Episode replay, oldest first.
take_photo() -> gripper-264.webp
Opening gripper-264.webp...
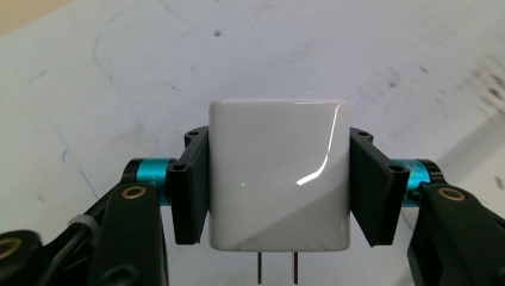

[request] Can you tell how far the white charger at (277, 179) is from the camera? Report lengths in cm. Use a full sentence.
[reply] From where the picture was taken, the white charger at (277, 179) is about 9.1 centimeters away.
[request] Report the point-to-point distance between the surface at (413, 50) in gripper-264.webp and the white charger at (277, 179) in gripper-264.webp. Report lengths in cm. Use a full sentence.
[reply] The actual distance between the surface at (413, 50) in gripper-264.webp and the white charger at (277, 179) in gripper-264.webp is close to 20.4 centimeters.
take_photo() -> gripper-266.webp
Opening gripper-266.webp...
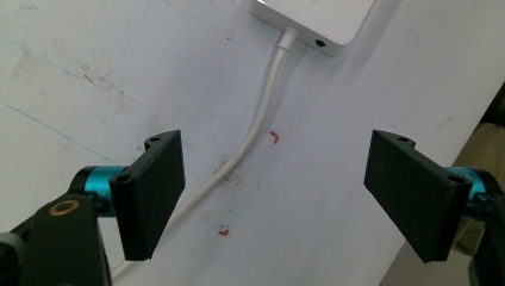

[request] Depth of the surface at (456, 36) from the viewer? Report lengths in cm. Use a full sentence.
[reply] The photo places the surface at (456, 36) at a depth of 21.5 centimeters.
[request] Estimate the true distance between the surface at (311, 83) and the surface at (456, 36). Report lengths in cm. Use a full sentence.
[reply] From the surface at (311, 83) to the surface at (456, 36) it is 12.7 centimeters.
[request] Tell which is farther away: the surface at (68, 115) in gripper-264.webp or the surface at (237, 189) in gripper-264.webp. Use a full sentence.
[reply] Of the surface at (68, 115) in gripper-264.webp and the surface at (237, 189) in gripper-264.webp, the one with the larger depth is the surface at (68, 115) in gripper-264.webp.
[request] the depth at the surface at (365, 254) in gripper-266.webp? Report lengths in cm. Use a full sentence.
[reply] Relative to the camera, the surface at (365, 254) in gripper-266.webp sits at a depth of 22.7 centimeters.
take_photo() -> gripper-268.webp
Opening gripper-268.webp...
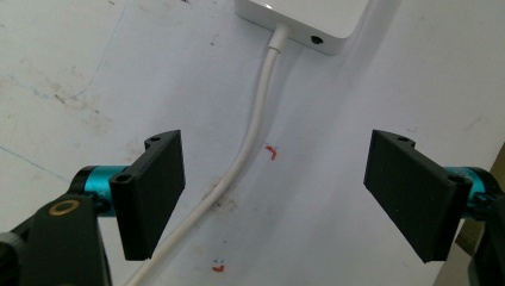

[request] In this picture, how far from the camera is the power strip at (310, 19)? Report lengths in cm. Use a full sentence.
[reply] The camera is separated from the power strip at (310, 19) by 16.3 centimeters.
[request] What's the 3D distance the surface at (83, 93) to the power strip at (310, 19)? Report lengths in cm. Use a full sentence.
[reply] Taking depth into account, the surface at (83, 93) and the power strip at (310, 19) are 17.9 centimeters apart.
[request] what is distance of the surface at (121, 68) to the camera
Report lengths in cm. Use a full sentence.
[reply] Judging by eye, the surface at (121, 68) is 20.1 centimeters from the camera.
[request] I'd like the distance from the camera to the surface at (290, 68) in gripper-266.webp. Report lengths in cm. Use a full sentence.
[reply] The estimated depth of the surface at (290, 68) in gripper-266.webp from the camera is 22.1 centimeters.
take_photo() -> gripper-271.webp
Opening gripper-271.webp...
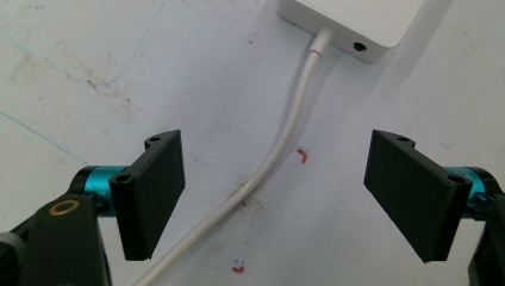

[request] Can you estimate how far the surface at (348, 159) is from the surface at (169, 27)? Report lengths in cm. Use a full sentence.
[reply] The surface at (348, 159) lies at a distance from the surface at (169, 27) of about 16.9 centimeters.
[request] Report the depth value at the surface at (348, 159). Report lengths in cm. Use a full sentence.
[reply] The camera's distance to the surface at (348, 159) comes out to 18.8 centimeters.
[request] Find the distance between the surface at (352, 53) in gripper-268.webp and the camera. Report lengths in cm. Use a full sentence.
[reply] The estimated depth of the surface at (352, 53) in gripper-268.webp from the camera is 18.9 centimeters.
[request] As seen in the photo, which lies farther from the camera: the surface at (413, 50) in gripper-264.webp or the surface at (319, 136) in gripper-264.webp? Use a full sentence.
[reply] Of the pair the surface at (413, 50) in gripper-264.webp and the surface at (319, 136) in gripper-264.webp, the one farther out is the surface at (413, 50) in gripper-264.webp.
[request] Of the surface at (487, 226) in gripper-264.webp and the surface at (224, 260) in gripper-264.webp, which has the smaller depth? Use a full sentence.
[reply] In the comparison between the surface at (487, 226) in gripper-264.webp and the surface at (224, 260) in gripper-264.webp, the closer to the camera is the surface at (487, 226) in gripper-264.webp.
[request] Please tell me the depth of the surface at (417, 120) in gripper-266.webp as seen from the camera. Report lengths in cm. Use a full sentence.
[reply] Looking through the camera, the surface at (417, 120) in gripper-266.webp is about 21.9 centimeters away.
